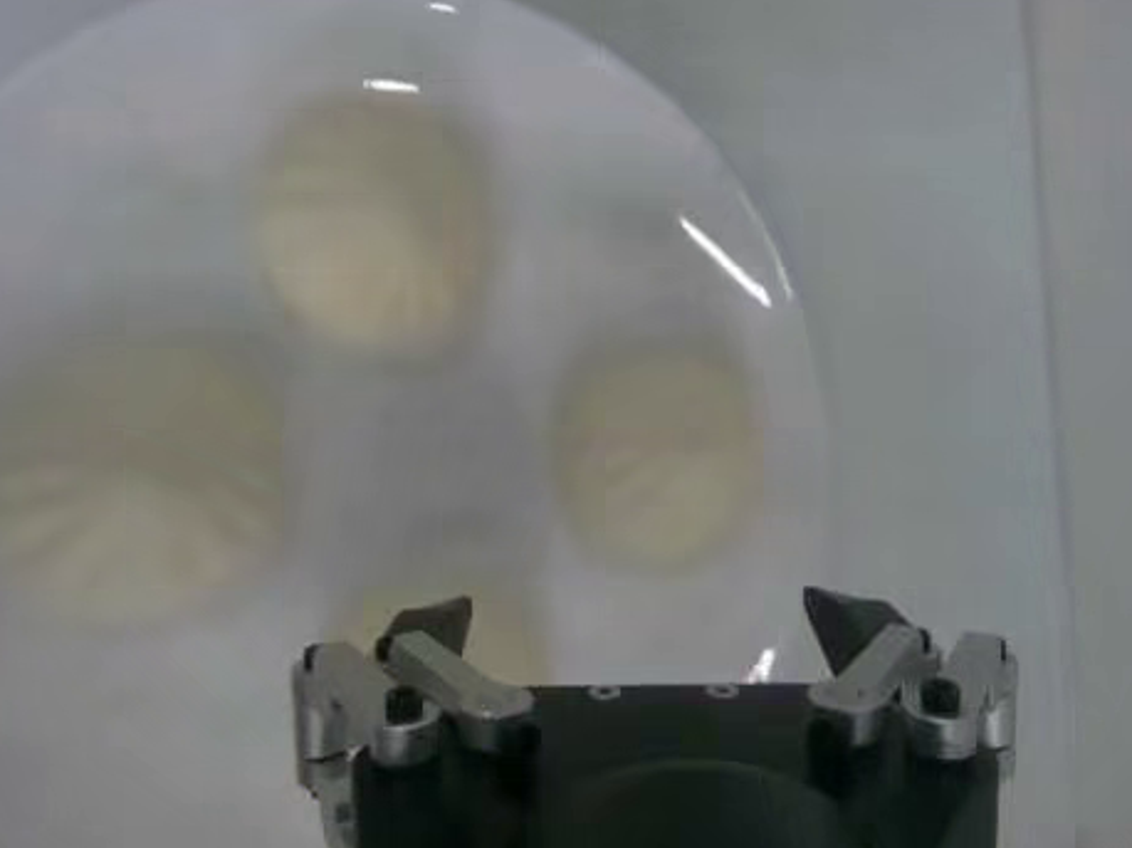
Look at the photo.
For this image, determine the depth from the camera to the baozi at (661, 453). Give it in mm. Looks like 317mm.
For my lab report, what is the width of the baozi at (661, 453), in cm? 8.4cm or so.
